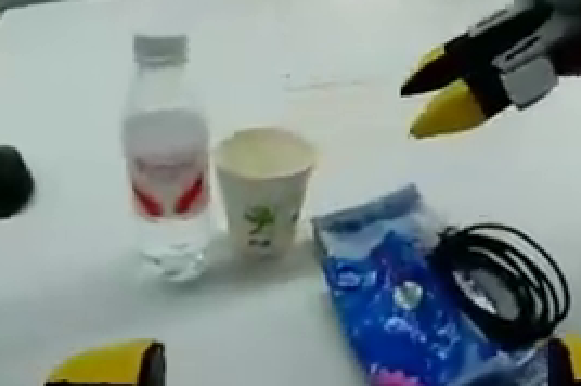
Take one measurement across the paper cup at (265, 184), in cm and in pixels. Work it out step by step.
Physical size: about 9.9 cm
Endpoints: (265, 126), (265, 256)
Apparent size = 256 - 126 = 130 px
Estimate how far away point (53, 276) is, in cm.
28.1
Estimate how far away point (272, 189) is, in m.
0.31
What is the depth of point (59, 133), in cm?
43.8
